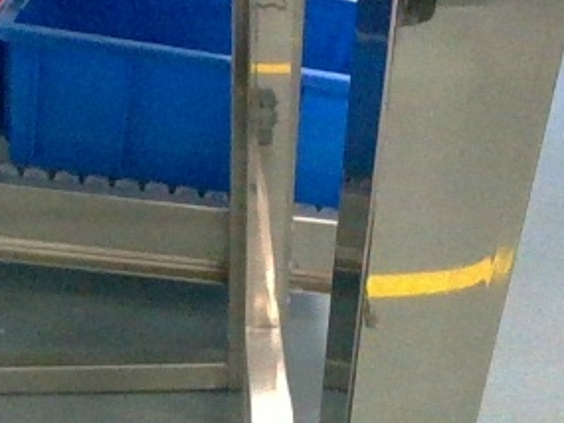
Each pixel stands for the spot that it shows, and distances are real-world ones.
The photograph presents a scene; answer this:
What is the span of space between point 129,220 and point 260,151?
8.79 inches

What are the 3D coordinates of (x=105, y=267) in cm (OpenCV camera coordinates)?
(-21.0, 6.8, 93.0)

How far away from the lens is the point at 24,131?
0.886 meters

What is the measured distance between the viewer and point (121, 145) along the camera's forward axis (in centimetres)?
91.2

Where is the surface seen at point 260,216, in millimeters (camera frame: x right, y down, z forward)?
(-23, 5, 779)

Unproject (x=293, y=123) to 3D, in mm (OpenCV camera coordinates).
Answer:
(10, -83, 755)

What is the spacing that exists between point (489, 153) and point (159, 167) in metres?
0.780

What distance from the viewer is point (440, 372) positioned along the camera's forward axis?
21.6cm

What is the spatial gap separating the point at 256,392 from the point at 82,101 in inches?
14.70

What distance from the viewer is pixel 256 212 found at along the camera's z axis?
2.548 feet

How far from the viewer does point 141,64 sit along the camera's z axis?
2.804 ft

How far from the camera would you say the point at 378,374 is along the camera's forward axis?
0.708 ft

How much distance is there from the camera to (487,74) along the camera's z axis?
7.01 inches

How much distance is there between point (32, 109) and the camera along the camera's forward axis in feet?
2.861

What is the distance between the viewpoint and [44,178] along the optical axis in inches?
35.90
